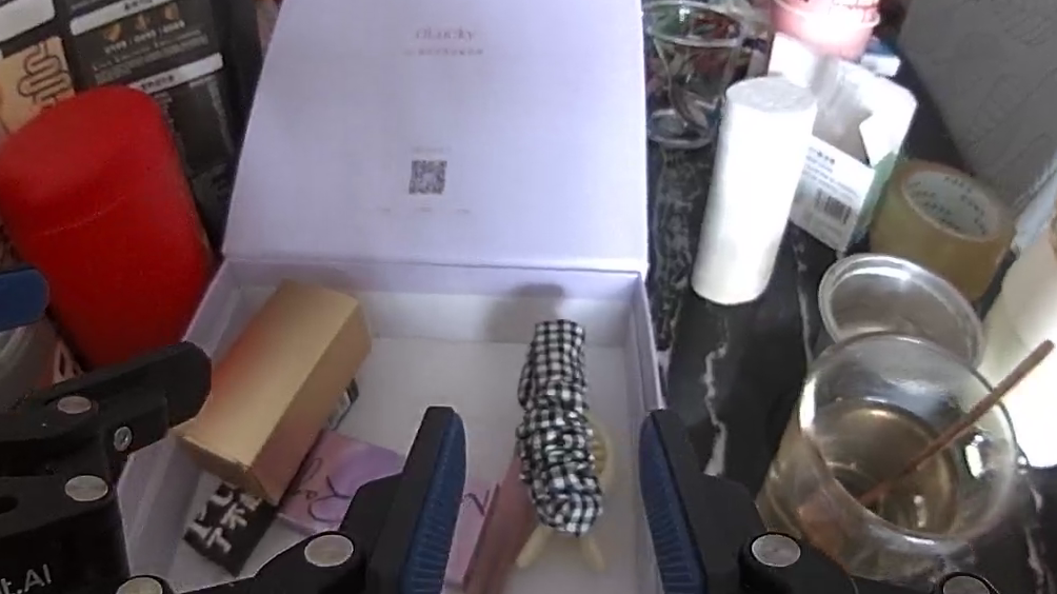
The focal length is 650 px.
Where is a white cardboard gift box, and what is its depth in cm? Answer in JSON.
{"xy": [445, 146], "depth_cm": 33.0}
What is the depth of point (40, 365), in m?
0.229
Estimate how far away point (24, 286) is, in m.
0.145
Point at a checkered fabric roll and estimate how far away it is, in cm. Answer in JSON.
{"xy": [556, 455], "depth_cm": 24.0}
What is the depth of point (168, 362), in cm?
12.5
